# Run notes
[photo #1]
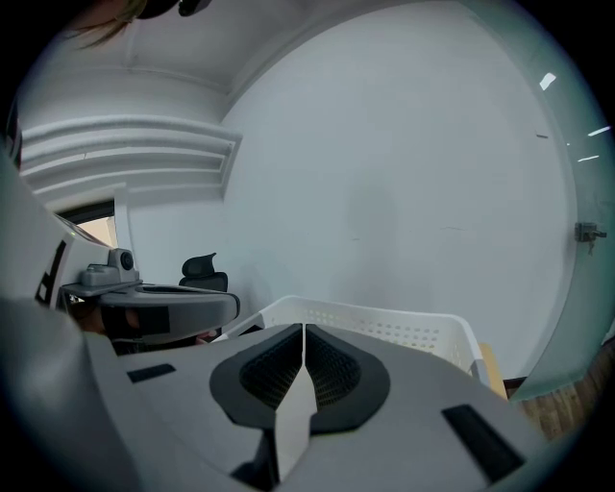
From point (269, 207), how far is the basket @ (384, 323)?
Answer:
0.970 metres
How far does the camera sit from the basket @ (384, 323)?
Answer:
0.226 metres
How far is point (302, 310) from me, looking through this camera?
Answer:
0.336 metres
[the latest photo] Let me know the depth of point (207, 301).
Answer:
0.095 metres
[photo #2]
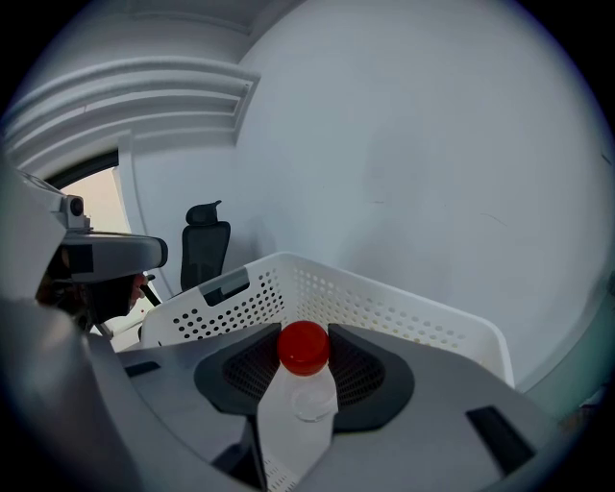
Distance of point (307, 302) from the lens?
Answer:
0.287 metres
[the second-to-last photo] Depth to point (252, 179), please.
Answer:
1.038 metres
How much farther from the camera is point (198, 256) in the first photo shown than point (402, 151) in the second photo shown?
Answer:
0.823 metres
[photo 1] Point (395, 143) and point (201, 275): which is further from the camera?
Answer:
point (201, 275)
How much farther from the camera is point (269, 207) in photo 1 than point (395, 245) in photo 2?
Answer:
0.431 metres
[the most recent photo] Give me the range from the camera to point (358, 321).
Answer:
0.212 metres
